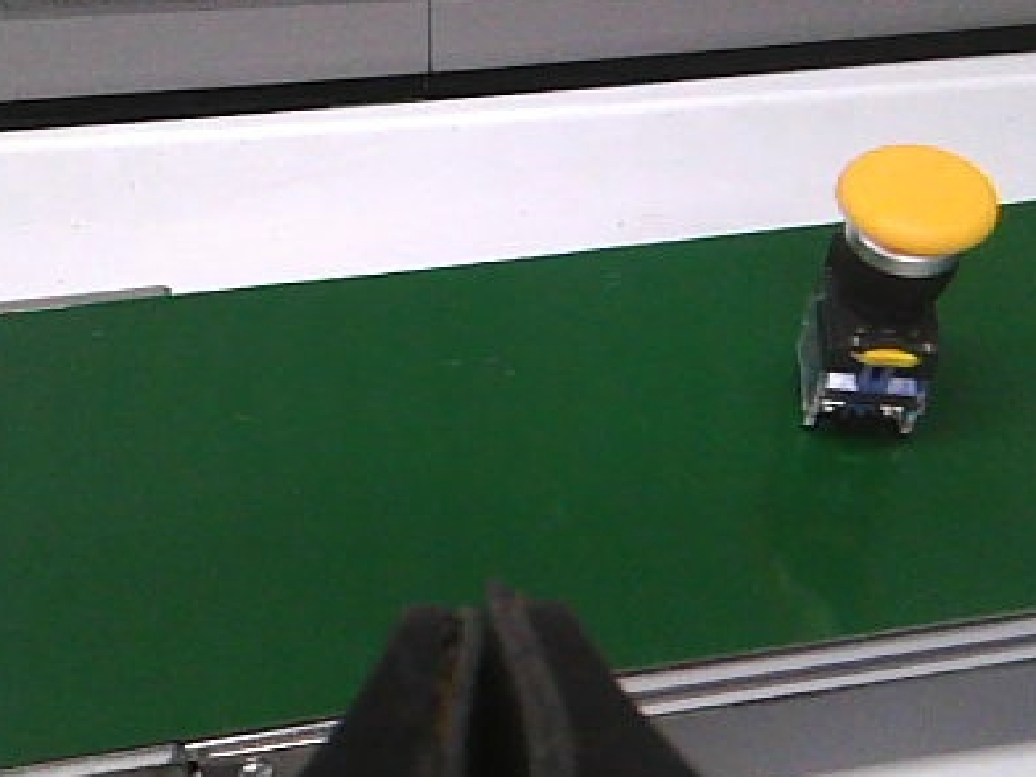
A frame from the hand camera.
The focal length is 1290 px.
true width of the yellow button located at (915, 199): 4 cm
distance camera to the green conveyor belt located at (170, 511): 34 cm
